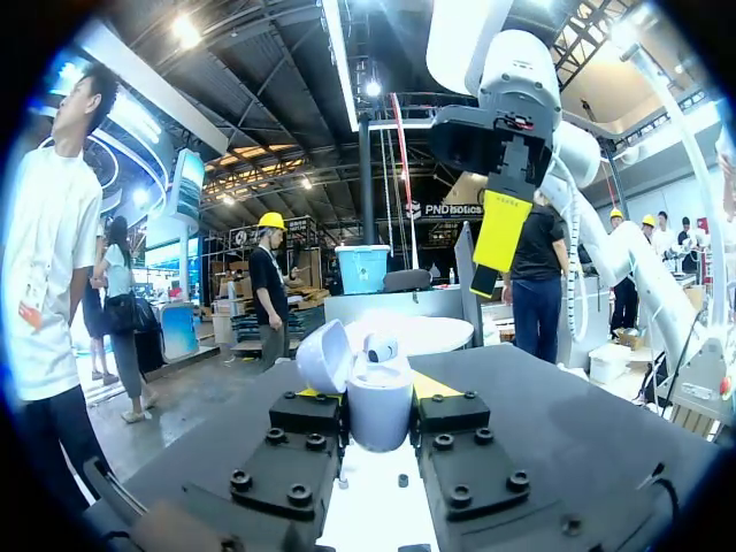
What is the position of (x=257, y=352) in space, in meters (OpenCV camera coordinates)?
(-1.654, 0.963, 2.891)

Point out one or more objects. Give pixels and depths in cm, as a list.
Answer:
- case [380, 405]: 8.0 cm

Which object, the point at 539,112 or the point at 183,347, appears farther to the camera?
the point at 183,347

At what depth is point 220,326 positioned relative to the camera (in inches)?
127.23

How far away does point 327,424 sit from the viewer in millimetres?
70

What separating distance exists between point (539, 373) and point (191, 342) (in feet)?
11.742

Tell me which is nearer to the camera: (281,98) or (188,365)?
(188,365)

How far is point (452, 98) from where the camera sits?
2.756 meters

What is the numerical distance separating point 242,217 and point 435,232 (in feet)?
16.696

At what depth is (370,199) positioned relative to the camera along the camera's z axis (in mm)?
2820

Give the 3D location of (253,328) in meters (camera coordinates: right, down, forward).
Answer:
(-1.761, 0.657, 3.036)

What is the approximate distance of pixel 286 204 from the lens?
5886 millimetres

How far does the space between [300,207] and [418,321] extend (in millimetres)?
5633

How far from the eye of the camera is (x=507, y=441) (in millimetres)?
219

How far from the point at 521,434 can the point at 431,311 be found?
121.7 cm

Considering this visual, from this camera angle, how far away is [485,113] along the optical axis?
0.493ft

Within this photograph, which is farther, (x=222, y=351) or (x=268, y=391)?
(x=222, y=351)

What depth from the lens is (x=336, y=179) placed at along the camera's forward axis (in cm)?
525.0
